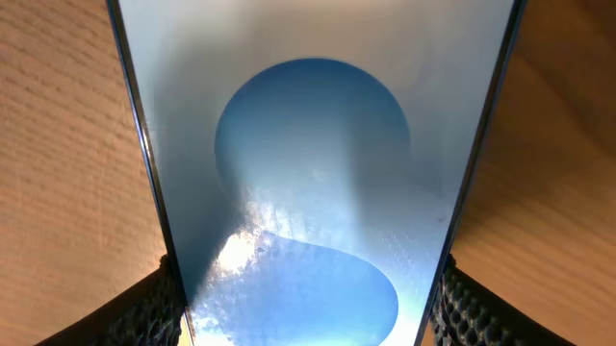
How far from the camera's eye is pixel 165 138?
0.072 metres

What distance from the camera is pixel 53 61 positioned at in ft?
0.246

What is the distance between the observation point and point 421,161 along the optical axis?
7.6cm

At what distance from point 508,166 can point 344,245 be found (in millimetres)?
51

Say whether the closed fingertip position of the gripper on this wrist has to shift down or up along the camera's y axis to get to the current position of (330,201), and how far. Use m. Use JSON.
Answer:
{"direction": "up", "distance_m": 0.027}

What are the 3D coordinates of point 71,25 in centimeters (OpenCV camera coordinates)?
(-5.5, -3.4, 7.1)

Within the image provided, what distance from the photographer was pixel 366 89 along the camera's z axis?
6.8 cm

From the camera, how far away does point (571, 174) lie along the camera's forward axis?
0.088 m

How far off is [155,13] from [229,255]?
59mm

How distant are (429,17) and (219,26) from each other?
0.137 feet

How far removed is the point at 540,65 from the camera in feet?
0.239

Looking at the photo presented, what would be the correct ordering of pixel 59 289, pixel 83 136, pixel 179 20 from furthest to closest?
pixel 59 289, pixel 83 136, pixel 179 20

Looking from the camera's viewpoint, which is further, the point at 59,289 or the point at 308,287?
the point at 59,289

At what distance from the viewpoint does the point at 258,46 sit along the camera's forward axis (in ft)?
0.210

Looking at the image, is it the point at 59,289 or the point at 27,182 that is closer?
the point at 27,182

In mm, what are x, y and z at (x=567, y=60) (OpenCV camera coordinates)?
(60, -27, 72)

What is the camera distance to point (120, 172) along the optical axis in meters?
0.091

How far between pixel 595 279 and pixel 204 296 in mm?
133

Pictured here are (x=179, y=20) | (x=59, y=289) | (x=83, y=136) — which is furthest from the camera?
(x=59, y=289)

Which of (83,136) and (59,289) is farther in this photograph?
(59,289)

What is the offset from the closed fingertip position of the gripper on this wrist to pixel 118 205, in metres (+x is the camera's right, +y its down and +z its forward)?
(-0.059, -0.024, 0.002)

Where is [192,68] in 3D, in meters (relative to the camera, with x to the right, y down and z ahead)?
(-0.025, -0.022, 0.066)

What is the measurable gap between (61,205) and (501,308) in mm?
127

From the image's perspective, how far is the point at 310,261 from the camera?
8.7 cm

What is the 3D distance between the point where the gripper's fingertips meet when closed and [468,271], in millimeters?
58

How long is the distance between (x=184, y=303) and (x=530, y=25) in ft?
0.378

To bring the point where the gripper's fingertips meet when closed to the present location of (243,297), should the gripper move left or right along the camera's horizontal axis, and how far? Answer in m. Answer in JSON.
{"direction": "left", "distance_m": 0.018}
